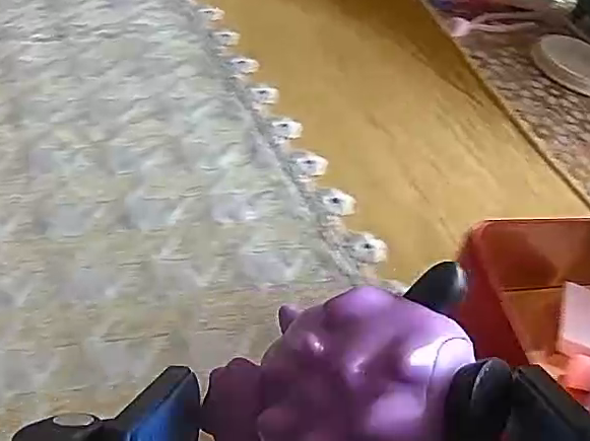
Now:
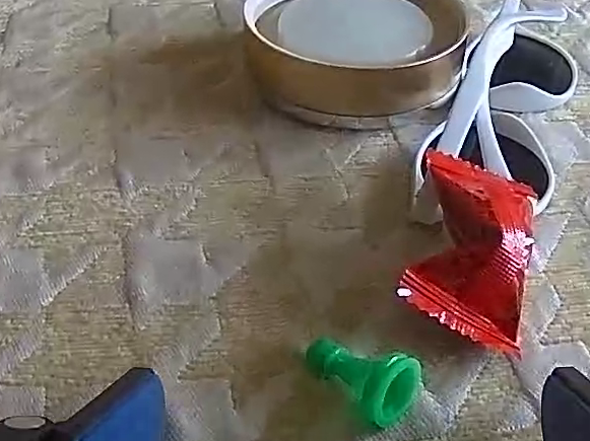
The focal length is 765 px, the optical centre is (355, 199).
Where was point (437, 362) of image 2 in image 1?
out of view
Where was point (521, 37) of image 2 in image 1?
out of view
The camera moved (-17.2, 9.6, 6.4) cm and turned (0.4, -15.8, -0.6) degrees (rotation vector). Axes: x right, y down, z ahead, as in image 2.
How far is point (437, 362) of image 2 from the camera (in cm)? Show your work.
Same point in image 1: out of view, so can't triangulate
Depth by eye ≈ 17.8 cm
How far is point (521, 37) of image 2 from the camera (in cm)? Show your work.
Same point in image 1: out of view, so can't triangulate
Depth by eye ≈ 28.2 cm
